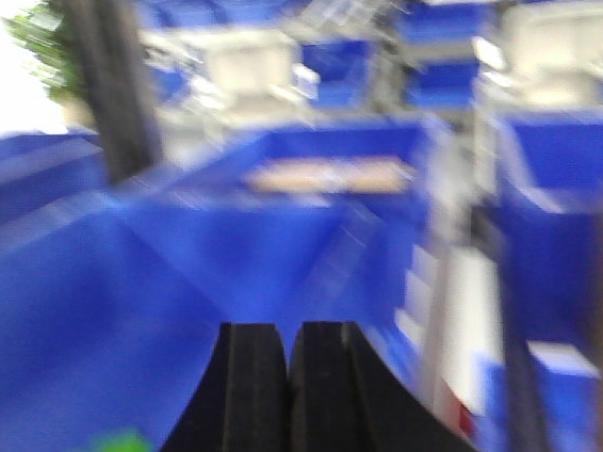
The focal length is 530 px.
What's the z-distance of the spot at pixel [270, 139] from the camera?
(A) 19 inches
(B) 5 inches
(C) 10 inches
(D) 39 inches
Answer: D
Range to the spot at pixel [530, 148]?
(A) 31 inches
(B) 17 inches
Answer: A
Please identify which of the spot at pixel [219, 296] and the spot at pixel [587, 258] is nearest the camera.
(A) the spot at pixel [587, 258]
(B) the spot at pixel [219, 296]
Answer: A
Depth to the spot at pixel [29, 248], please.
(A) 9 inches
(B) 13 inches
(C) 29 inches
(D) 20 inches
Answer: D
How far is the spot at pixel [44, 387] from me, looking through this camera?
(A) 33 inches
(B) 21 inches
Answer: B
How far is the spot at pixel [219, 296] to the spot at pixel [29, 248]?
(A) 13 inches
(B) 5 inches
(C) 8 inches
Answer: C
